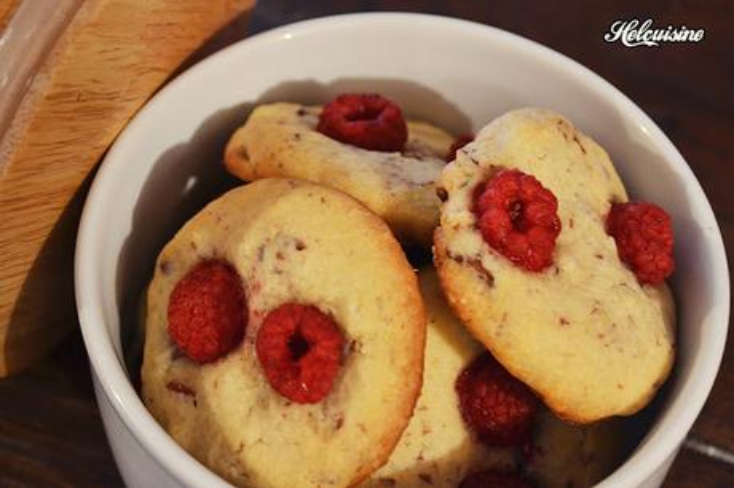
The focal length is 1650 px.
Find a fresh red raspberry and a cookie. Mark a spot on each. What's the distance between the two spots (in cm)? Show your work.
Fresh red raspberry: at (519, 219), depth: about 33.9 cm
Cookie: at (572, 291), depth: about 34.6 cm
Gap in the image plane: about 1.9 cm
Depth gap = 34.6 - 33.9 = 0.7 cm
Total distance = sqrt(gap in the image plane^2 + depth gap^2) = sqrt(1.9^2 + 0.7^2) = 2.0 cm
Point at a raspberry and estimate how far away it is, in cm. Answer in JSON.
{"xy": [208, 311], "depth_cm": 34.5}
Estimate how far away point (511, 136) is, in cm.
35.7
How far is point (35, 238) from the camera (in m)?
0.36
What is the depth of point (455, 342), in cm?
35.1
